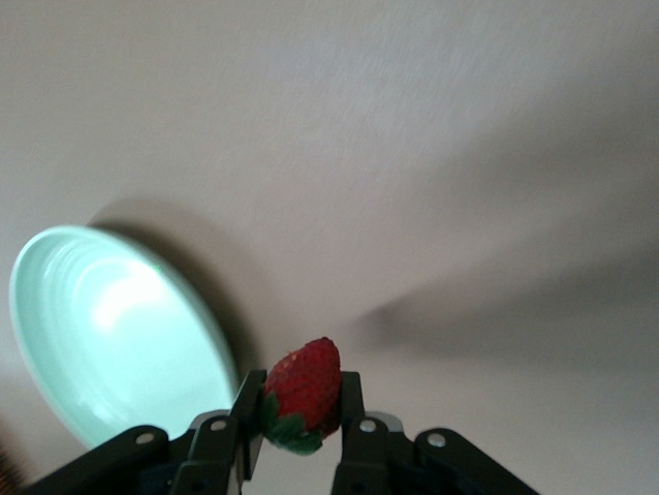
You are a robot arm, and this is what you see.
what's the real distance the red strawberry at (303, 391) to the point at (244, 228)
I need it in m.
0.124 m

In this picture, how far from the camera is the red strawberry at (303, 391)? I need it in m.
0.130 m

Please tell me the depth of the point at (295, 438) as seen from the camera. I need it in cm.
12.6 cm

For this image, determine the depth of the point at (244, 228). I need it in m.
0.233 m

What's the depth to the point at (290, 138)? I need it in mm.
202 mm

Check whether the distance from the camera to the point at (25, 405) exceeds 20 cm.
yes

